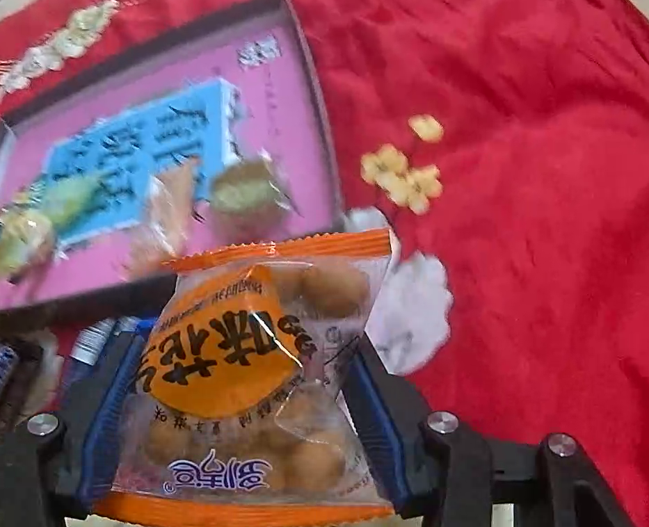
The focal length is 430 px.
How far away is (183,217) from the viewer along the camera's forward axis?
0.697 feet

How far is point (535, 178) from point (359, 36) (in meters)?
0.148

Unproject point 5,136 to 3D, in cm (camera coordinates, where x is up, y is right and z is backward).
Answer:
(12.0, -30.3, -31.4)

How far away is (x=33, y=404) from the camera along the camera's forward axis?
7.64 inches

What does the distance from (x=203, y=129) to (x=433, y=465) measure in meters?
0.244

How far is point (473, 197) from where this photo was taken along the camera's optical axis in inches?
7.54

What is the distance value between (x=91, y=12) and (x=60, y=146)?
253mm

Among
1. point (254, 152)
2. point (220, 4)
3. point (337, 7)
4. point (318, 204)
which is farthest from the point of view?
point (220, 4)

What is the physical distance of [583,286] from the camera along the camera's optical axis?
153 mm

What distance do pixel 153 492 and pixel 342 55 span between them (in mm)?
264

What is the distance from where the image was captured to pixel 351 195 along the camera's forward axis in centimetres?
21.0

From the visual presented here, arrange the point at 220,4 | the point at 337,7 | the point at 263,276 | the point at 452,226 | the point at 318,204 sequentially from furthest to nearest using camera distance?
1. the point at 220,4
2. the point at 337,7
3. the point at 318,204
4. the point at 452,226
5. the point at 263,276

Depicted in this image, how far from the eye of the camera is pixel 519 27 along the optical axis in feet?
0.780

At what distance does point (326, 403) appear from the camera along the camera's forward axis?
0.317ft

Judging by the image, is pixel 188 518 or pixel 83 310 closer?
pixel 188 518

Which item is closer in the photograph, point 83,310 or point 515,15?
point 83,310

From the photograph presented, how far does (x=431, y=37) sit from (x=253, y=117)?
129 mm

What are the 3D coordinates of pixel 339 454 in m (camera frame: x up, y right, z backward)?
(-0.042, 0.005, -0.089)

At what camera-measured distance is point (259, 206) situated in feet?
0.623

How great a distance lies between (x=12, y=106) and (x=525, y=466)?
0.527 meters

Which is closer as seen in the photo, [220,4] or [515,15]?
[515,15]

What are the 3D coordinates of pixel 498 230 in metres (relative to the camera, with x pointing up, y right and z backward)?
(0.013, 0.077, -0.178)

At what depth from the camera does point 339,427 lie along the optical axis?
0.307 ft
